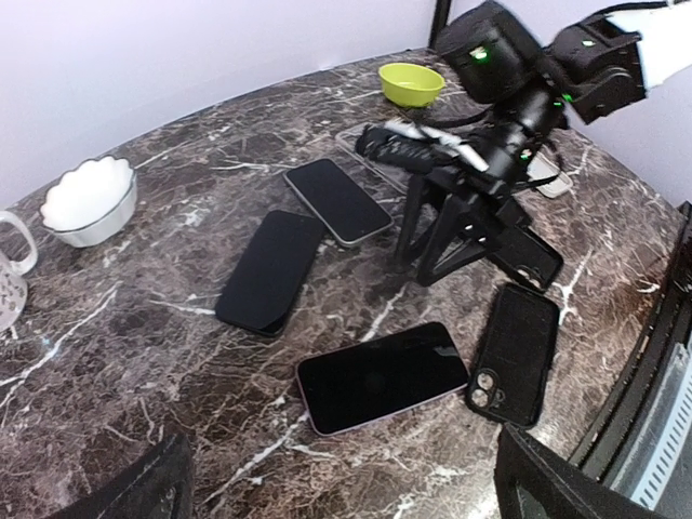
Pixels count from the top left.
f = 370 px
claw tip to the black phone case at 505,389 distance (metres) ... 0.269
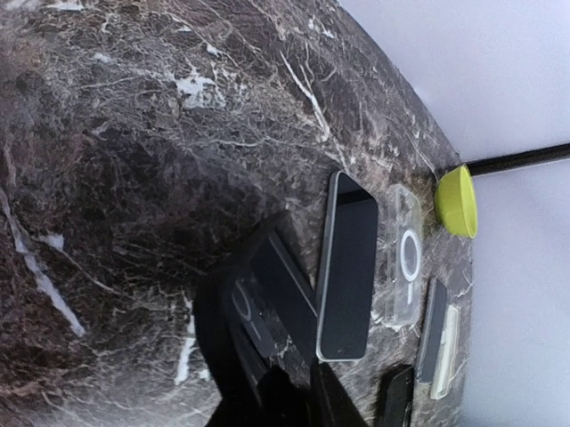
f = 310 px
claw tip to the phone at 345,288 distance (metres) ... 0.138
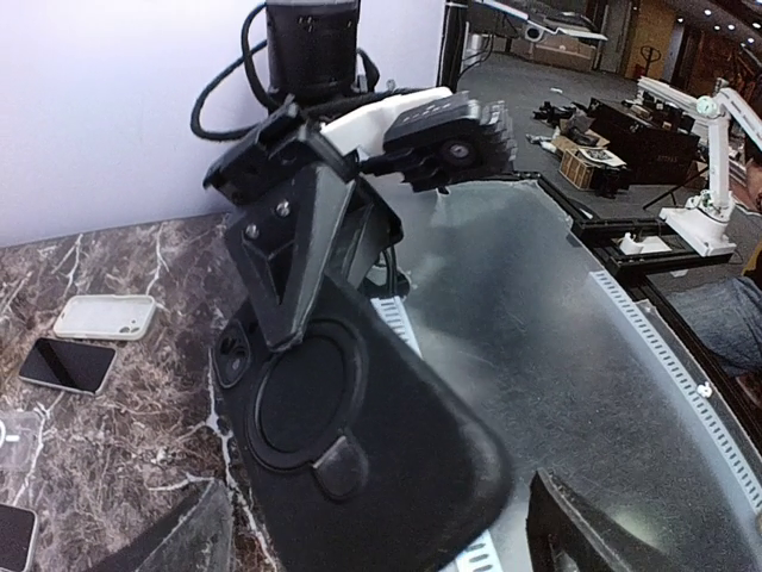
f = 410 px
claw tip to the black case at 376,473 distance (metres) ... 0.008
